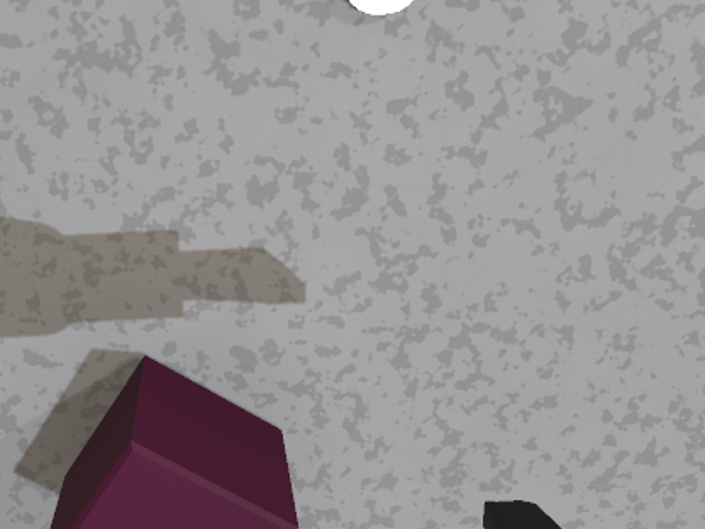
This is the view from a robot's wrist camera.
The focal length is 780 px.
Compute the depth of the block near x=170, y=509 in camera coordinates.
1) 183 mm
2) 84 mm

1

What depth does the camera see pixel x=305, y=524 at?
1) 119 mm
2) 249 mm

2

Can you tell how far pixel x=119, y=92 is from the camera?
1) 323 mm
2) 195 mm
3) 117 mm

2

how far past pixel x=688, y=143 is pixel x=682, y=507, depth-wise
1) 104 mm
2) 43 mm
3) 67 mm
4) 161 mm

2

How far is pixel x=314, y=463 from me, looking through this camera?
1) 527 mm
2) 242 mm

2

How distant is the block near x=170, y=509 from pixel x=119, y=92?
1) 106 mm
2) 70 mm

1

